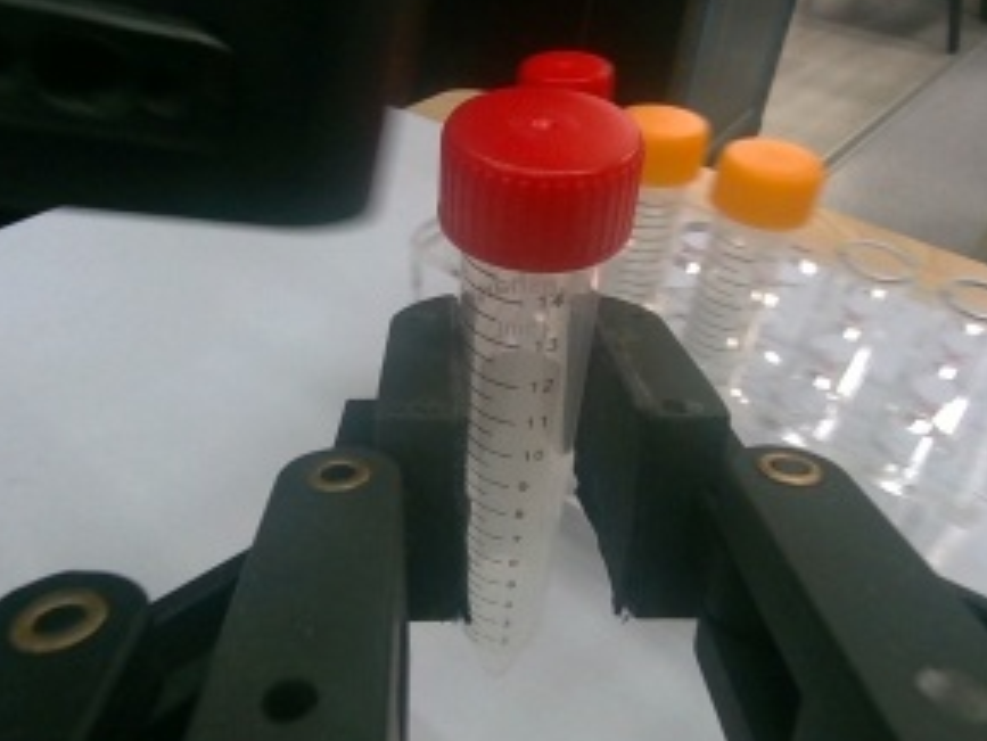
Question: How much jaw opening does the red cap located at 541,145 require, in mm?
Answer: Close to 18 mm.

Question: Quick one: depth of the red cap located at 541,145, in mm?
Answer: About 68 mm from the camera.

